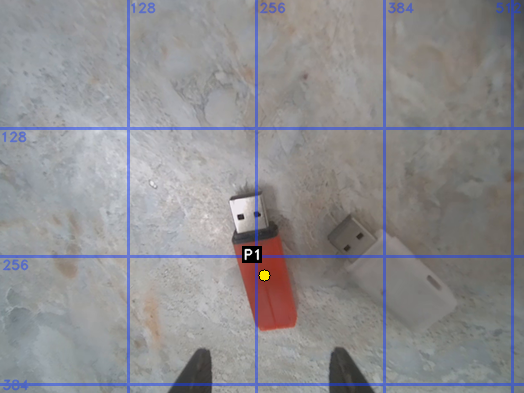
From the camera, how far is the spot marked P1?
11.1 cm
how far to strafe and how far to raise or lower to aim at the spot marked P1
0.3 cm to the left, 1.3 cm up
